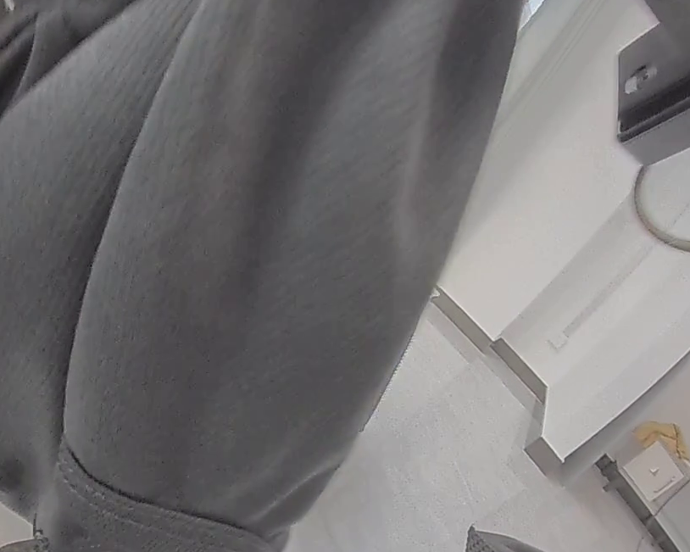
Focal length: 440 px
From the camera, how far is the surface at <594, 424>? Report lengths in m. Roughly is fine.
1.6
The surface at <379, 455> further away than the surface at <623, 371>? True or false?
False
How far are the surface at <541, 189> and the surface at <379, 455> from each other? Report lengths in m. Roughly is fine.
1.7
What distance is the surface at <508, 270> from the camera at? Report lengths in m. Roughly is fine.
2.3
